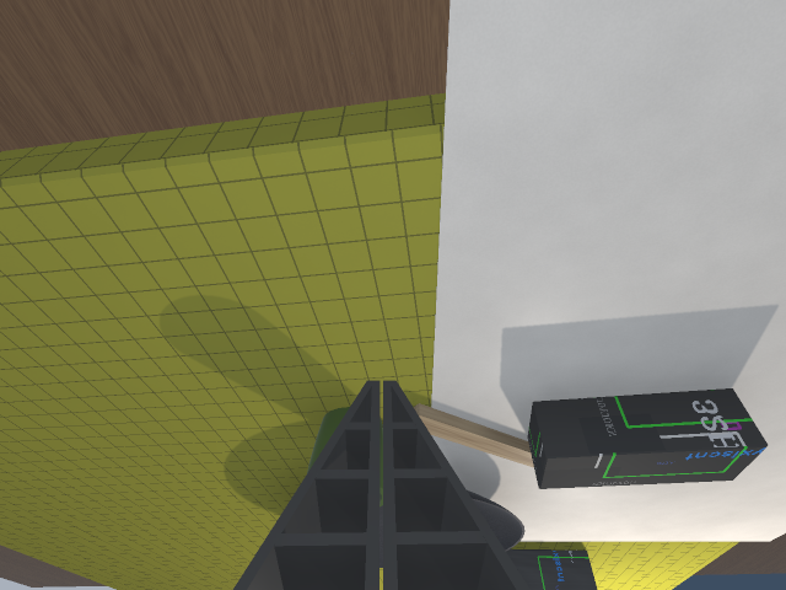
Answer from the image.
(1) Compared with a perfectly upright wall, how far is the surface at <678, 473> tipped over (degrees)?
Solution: 90°
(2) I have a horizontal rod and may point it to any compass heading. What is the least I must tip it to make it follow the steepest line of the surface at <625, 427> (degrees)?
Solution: 90°
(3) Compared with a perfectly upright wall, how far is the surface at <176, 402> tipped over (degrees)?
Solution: 90°
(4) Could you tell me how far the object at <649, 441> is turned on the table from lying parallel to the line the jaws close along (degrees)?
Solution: 10°
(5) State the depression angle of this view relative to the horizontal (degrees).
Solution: 45°
